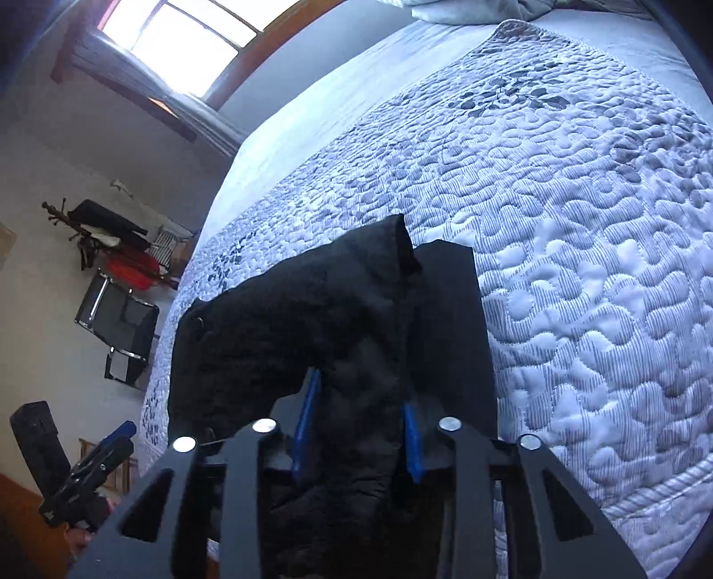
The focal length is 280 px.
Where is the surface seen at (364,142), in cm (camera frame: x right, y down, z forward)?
(1.4, -27.3, 40.7)

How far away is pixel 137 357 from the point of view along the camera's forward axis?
50.97 inches

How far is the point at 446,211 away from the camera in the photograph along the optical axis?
21.5cm

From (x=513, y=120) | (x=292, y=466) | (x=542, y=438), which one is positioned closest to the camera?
(x=292, y=466)

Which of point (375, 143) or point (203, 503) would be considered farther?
point (375, 143)

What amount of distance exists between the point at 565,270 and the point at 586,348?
5.1 centimetres

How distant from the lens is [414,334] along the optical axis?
12.2cm

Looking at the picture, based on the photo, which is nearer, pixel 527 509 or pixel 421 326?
pixel 527 509

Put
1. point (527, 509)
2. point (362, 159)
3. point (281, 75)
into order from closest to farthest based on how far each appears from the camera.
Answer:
point (527, 509) → point (362, 159) → point (281, 75)

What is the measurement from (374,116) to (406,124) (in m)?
0.139

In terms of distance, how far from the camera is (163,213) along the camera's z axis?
2.130m

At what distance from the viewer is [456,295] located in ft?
0.447

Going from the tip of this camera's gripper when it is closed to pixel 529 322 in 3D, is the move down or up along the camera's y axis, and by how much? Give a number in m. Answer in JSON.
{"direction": "up", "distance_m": 0.025}

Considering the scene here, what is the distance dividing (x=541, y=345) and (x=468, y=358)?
2.06 inches

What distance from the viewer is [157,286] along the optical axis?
1.907m

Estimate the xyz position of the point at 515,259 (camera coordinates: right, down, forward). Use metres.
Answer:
(0.106, -0.029, 0.158)

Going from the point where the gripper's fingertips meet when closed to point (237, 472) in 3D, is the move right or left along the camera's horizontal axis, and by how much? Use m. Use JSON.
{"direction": "left", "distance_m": 0.030}

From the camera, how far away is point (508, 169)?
0.619 feet

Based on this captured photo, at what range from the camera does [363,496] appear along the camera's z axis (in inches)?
3.52

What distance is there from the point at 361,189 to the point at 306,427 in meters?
0.317

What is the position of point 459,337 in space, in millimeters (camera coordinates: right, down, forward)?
(49, 16, 124)

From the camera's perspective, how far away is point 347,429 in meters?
0.104

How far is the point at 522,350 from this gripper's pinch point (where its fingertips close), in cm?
9.5

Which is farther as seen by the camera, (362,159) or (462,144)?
(362,159)

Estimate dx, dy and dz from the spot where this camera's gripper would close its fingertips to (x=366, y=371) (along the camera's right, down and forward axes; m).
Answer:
(0.003, -0.008, -0.018)

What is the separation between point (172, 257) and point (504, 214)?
2601 millimetres

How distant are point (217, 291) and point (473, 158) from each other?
0.507 metres
